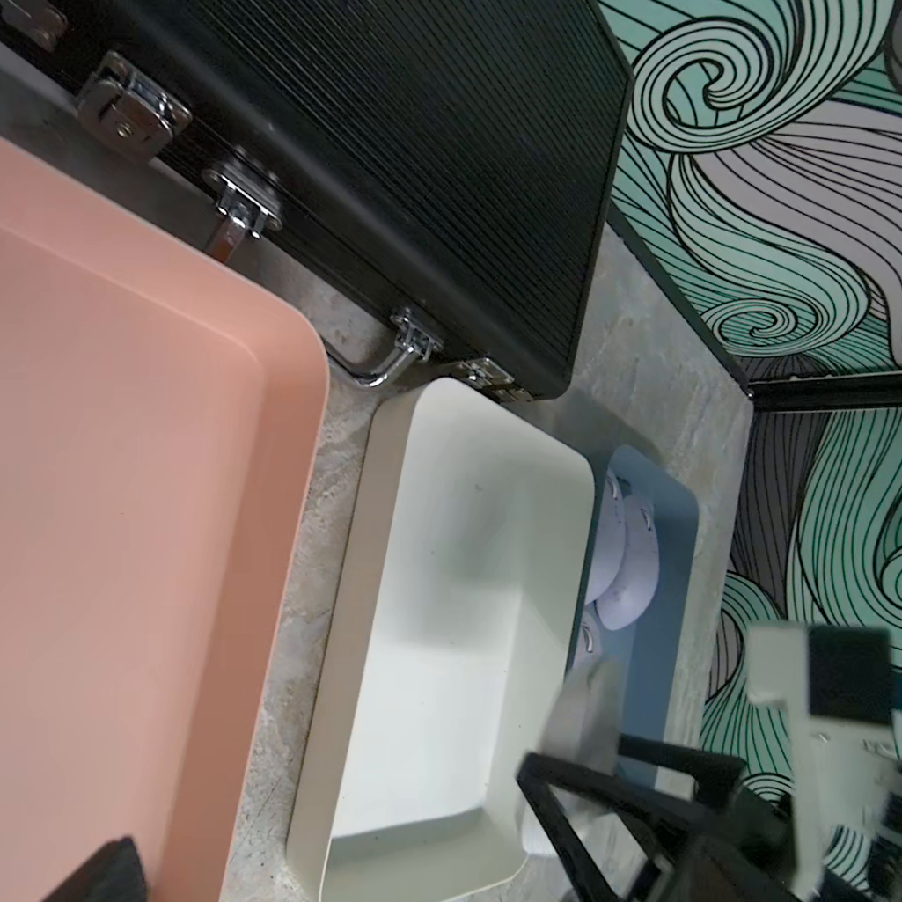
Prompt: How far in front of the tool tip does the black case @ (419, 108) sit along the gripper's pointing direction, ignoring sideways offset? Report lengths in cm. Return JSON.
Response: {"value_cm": 23.8}

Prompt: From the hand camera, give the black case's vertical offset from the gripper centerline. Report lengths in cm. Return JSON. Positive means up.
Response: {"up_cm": 12.3}

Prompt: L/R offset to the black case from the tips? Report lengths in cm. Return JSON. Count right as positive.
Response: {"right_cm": 0.3}

